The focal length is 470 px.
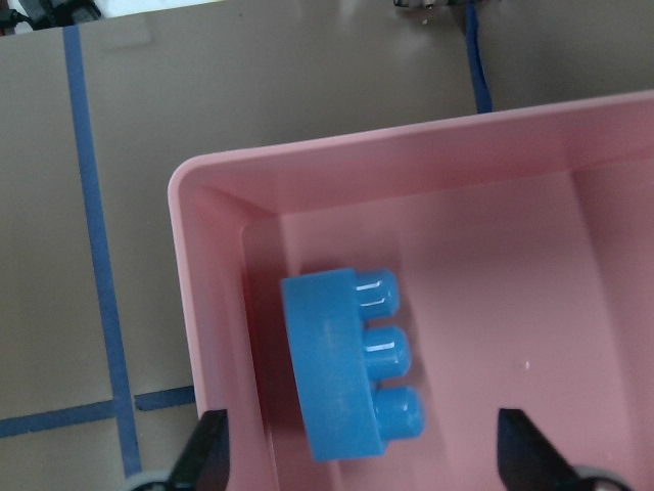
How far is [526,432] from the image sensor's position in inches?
5.07

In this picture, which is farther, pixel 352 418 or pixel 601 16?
pixel 601 16

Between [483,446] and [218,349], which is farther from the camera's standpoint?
[483,446]

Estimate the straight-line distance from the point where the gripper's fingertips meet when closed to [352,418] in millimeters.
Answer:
70

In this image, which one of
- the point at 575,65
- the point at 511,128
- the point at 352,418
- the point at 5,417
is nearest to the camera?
the point at 511,128

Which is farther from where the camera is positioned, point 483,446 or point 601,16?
point 601,16

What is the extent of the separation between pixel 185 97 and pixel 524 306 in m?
0.244

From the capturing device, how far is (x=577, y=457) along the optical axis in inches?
11.04

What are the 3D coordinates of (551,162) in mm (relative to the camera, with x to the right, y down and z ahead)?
(125, -48, 267)

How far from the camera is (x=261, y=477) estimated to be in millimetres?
241

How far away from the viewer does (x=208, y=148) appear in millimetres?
292

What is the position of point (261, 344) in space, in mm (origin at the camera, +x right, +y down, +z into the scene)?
(-40, 57, 278)

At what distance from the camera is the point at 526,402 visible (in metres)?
0.282

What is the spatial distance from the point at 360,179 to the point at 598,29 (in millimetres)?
202

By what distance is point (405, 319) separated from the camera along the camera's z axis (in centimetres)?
28.3

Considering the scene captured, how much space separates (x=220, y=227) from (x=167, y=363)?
95mm

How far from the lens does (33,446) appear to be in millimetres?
276

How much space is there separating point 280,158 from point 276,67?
135 millimetres

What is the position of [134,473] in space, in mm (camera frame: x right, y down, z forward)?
(-114, 131, 276)

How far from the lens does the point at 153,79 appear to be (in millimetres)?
296

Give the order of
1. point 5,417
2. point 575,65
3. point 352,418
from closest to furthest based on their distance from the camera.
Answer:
point 352,418, point 5,417, point 575,65

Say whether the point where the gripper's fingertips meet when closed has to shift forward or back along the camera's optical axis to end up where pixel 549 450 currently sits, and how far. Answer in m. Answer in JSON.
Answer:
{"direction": "back", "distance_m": 0.041}

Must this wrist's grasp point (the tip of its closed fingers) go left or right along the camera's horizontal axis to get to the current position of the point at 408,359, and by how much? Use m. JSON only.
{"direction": "right", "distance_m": 0.026}

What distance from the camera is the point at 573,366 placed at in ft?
0.931

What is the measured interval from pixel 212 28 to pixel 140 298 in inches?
6.85

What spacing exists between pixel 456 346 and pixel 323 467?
10.5 centimetres

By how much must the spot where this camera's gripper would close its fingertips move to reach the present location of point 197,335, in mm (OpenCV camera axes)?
(-63, -24, 23)
